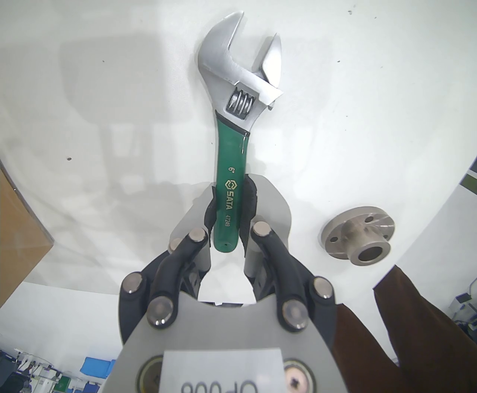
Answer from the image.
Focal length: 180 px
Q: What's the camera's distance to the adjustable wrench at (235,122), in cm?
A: Roughly 9.0 cm.
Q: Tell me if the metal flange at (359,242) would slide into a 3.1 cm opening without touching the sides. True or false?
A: False.
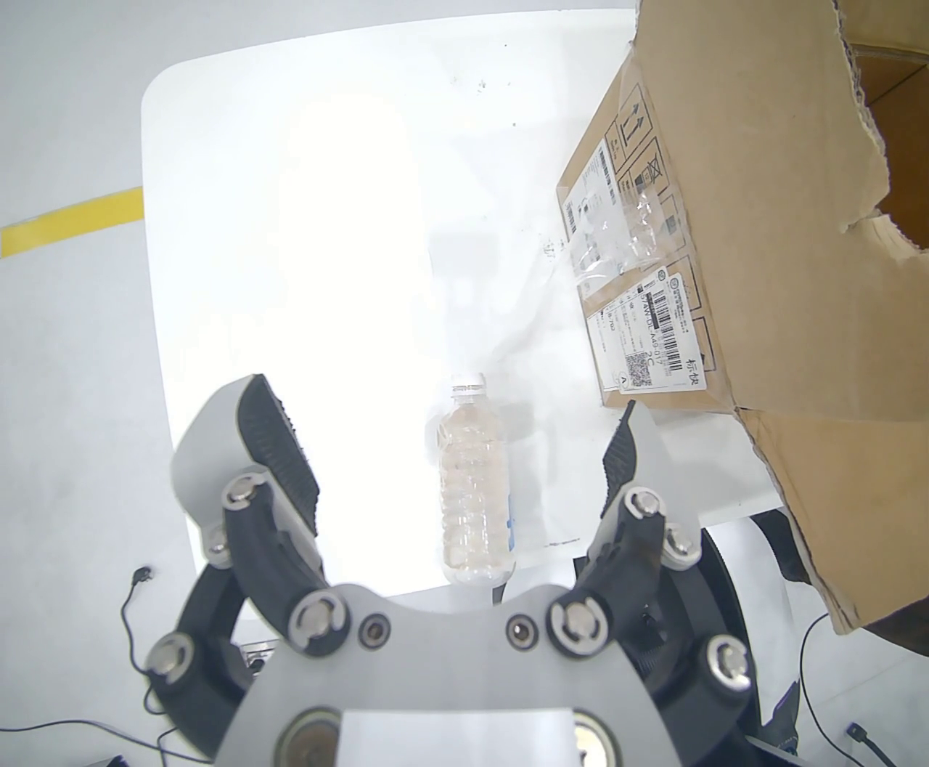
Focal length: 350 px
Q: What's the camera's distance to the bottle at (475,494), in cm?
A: Roughly 31.2 cm.
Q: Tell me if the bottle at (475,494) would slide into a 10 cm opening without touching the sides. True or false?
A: True.
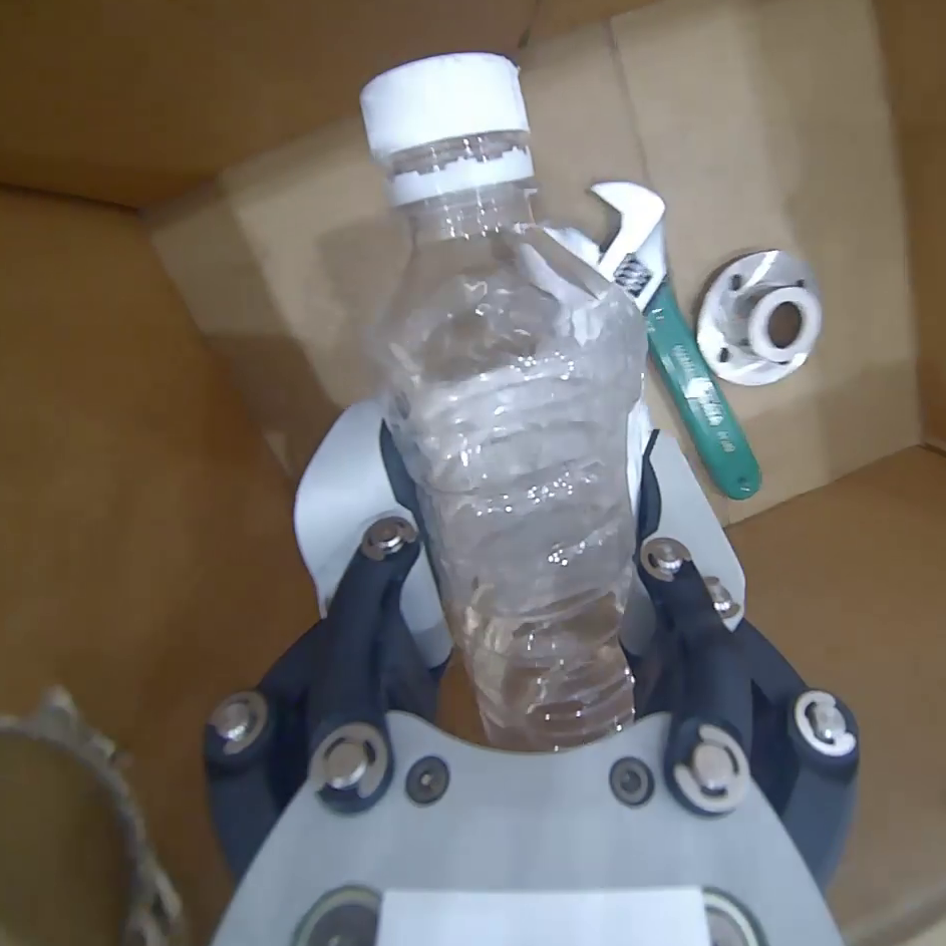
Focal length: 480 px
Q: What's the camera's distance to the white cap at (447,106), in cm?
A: Roughly 8.0 cm.
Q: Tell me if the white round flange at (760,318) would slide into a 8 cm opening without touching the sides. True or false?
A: True.
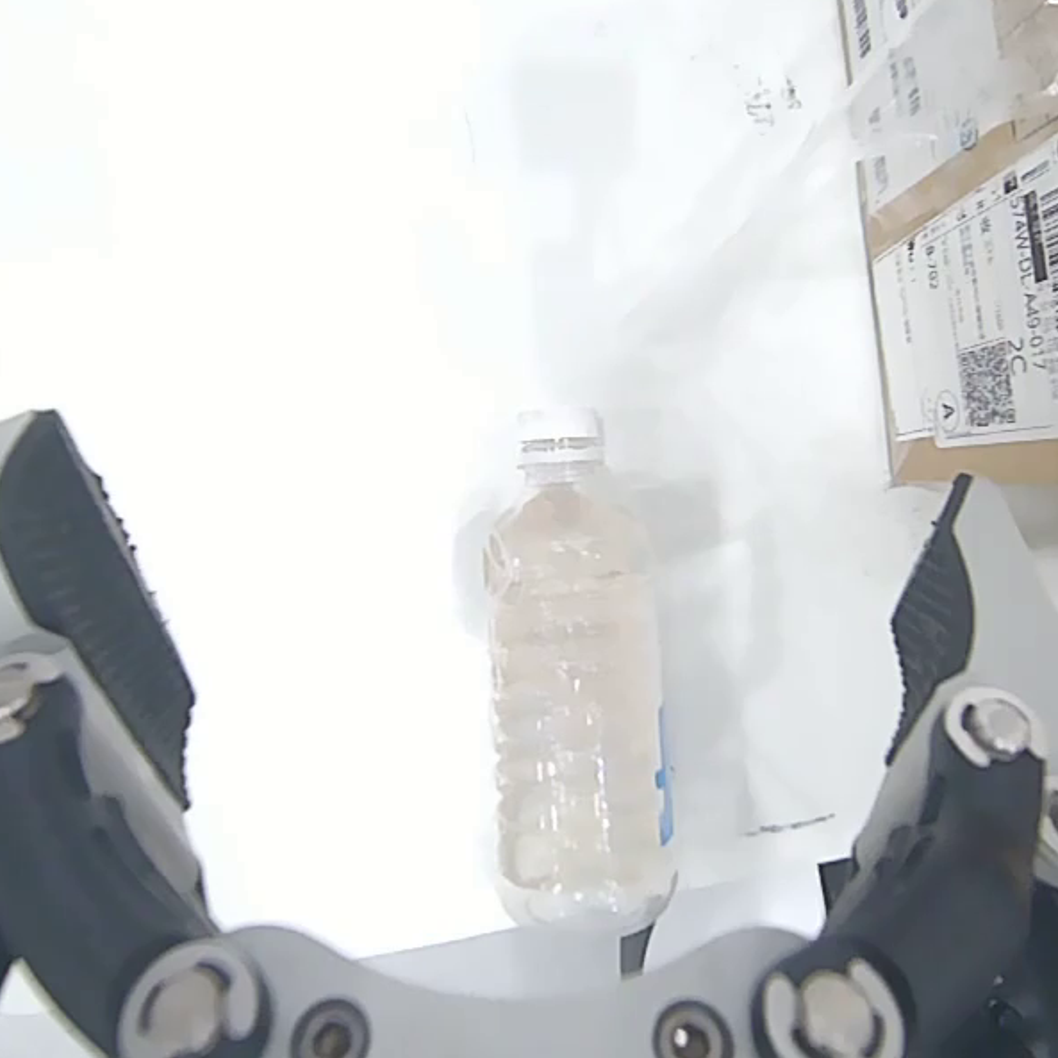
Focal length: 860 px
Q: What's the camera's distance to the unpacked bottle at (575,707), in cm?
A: Roughly 28.3 cm.
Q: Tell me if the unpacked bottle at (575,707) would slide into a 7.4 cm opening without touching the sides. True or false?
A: True.
